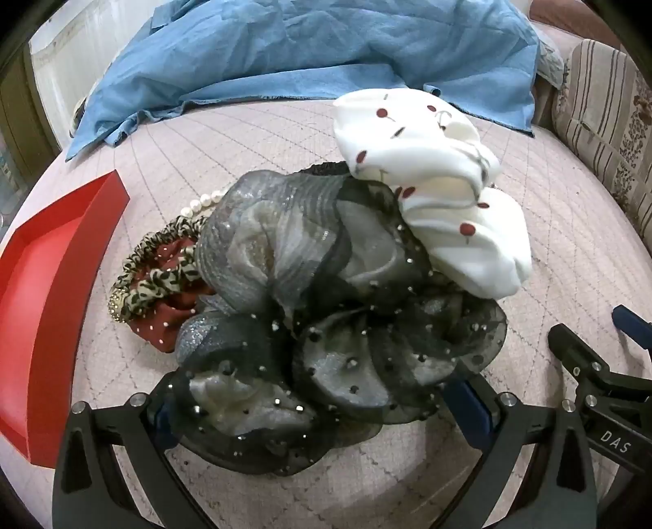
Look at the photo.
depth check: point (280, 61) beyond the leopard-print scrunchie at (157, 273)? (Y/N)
Y
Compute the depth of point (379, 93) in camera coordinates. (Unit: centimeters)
About 6.1 cm
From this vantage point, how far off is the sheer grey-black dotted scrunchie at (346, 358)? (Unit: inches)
About 2.0 in
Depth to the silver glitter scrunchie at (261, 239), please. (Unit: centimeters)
About 5.6 cm
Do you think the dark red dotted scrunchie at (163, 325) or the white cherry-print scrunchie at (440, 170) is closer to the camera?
The white cherry-print scrunchie
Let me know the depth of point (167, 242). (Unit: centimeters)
About 9.4 cm
